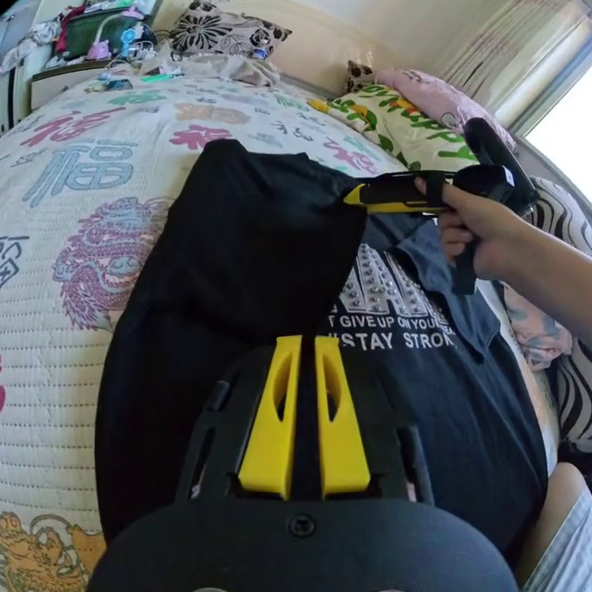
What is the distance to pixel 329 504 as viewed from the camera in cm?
4.3

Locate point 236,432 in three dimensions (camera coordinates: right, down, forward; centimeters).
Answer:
(-2.0, 4.3, 6.9)

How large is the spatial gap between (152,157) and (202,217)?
0.22 m

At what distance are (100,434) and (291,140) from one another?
729mm

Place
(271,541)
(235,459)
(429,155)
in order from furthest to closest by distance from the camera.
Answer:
(429,155)
(235,459)
(271,541)

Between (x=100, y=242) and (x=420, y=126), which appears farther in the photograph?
(x=420, y=126)

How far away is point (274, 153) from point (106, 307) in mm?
477

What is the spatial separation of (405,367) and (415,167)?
46.63 inches

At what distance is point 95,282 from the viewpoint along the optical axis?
199 mm

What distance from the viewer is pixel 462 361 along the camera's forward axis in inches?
12.53

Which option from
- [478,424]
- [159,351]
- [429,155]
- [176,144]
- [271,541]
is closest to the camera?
[271,541]

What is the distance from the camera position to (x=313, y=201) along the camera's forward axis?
0.39m

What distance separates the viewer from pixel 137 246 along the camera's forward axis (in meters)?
0.24

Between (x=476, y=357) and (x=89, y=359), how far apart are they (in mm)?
529

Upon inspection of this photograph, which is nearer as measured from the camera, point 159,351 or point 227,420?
point 227,420

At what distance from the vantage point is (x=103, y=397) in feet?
0.46

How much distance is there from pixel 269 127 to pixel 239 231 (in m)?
0.55

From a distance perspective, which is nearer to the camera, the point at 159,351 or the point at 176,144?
the point at 159,351

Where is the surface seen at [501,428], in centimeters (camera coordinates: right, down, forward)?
(33.8, 20.5, 27.6)

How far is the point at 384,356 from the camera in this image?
27.1 centimetres

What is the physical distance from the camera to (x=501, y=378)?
0.35 meters

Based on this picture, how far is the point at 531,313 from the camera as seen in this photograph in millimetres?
560

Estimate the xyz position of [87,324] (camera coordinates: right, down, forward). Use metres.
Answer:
(-0.188, 0.019, 0.175)
